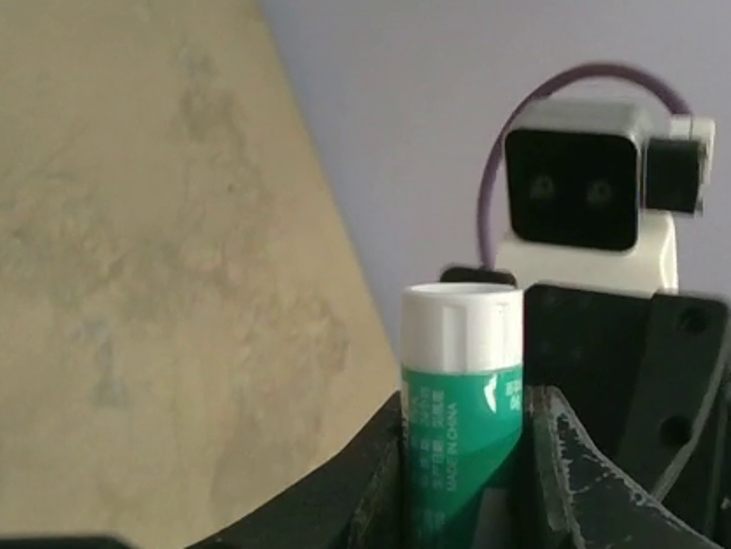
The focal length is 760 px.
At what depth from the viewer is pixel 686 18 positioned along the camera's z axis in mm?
642

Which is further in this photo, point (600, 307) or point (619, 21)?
point (619, 21)

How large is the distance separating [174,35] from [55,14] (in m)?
0.12

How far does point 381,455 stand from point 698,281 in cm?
66.5

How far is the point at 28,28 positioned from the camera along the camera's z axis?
1.654 feet

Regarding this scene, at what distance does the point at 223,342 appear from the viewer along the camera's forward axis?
576 mm

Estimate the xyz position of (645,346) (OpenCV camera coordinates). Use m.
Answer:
(0.074, 0.019, 0.189)

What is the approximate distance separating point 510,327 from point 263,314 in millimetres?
524

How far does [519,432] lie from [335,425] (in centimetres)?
56.5

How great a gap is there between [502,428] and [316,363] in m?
0.57

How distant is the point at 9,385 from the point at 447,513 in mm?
365

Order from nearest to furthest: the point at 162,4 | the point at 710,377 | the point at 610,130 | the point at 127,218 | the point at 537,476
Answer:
the point at 537,476 < the point at 710,377 < the point at 610,130 < the point at 127,218 < the point at 162,4

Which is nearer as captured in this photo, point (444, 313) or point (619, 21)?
point (444, 313)

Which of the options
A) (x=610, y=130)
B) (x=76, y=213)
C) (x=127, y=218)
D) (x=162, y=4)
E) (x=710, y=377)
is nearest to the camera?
(x=710, y=377)

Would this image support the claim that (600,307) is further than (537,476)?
Yes

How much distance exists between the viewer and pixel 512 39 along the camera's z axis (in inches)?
28.00

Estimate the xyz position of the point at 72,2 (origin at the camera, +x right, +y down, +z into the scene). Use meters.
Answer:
(-0.189, -0.180, 0.544)

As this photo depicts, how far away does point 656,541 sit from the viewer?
0.237 ft

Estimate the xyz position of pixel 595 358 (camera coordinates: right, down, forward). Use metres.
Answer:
(0.064, 0.023, 0.202)

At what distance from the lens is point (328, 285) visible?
730mm

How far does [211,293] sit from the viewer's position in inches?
22.80

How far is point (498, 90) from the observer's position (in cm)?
72.7

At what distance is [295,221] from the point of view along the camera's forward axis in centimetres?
70.7
